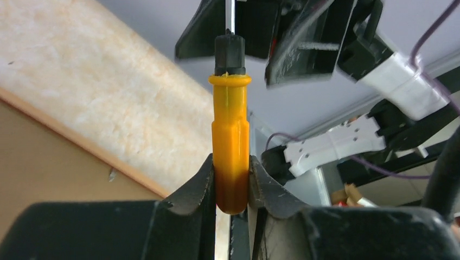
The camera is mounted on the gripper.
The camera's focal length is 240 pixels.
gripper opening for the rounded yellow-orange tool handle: 1.7 cm
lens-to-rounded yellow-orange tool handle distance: 10.8 cm
